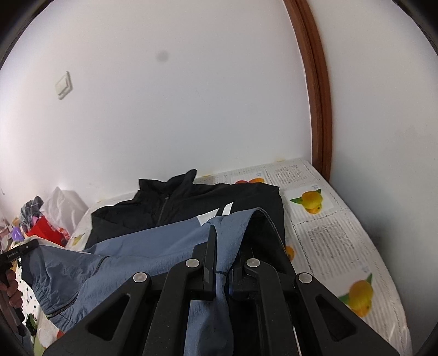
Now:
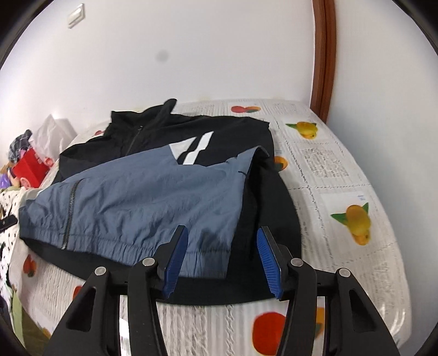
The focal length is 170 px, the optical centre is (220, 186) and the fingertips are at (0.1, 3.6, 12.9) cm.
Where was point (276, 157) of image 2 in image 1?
[286, 246]
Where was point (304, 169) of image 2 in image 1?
[310, 255]
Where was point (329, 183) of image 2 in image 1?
[334, 266]
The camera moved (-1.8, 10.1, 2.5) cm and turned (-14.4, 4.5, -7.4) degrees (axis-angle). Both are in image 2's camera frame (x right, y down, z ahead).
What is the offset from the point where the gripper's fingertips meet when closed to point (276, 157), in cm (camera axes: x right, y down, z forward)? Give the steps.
Same point in image 1: (286, 246)
Lens distortion: too large to triangulate
Depth by eye ≈ 28.9 cm
Right of the camera ≈ 9.9 cm
Down from the camera ≈ -5.3 cm
Offset = (right, down, depth) − fingertips = (9.9, -5.3, 28.9) − (0.1, 3.6, 12.9) = (9.8, -8.9, 16.0) cm
Between the fingers? no
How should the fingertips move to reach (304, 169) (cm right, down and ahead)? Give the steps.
Same point in image 1: (310, 255)
Lens distortion: too large to triangulate
Depth by eye ≈ 26.3 cm
Right of the camera ≈ 14.3 cm
Down from the camera ≈ -2.9 cm
Offset = (right, down, depth) − fingertips = (14.3, -2.9, 26.3) − (0.1, 3.6, 12.9) = (14.2, -6.5, 13.4) cm
Between the fingers? no
